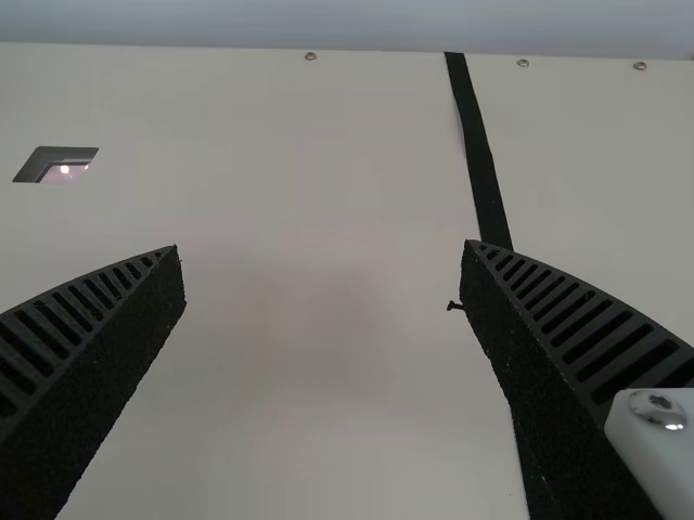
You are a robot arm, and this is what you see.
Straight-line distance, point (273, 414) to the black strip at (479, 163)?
Roughly 29.2 centimeters

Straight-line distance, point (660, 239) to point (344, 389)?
Roughly 29.2 centimeters

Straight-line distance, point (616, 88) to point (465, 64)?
Roughly 17.3 centimeters

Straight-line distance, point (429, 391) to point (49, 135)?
Roughly 44.5 centimeters

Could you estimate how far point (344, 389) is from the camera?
Roughly 27.7 centimeters

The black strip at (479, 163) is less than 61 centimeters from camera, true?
Yes

